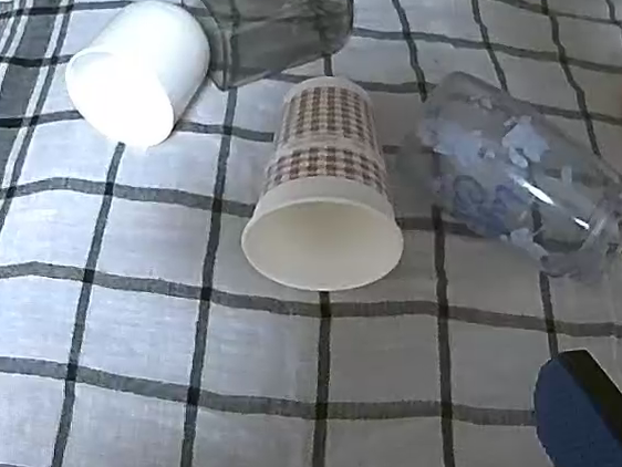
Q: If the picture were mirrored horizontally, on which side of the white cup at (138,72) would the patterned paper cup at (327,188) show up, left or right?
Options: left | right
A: left
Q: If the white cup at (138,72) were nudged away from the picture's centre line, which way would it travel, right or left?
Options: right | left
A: left
